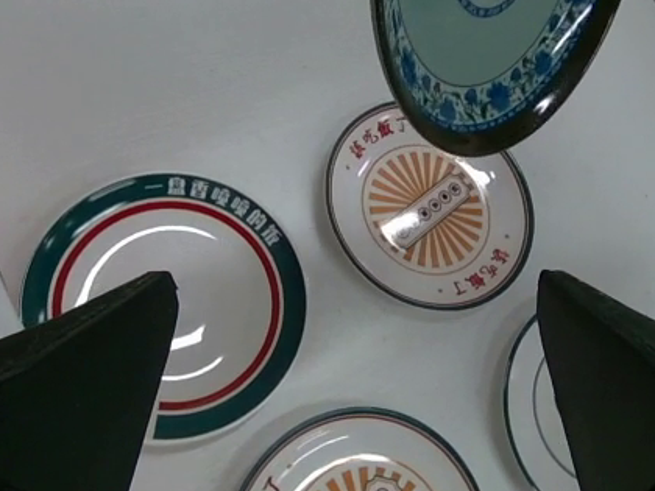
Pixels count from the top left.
Question: Camera view: the plate near [189, 225] left or right of the gripper? Format: JSON
Answer: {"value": "left"}

Question: Tell me whether the jaws would still fall short of the plate near [189, 225] once pushed 8 cm along their axis. Format: JSON
Answer: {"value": true}

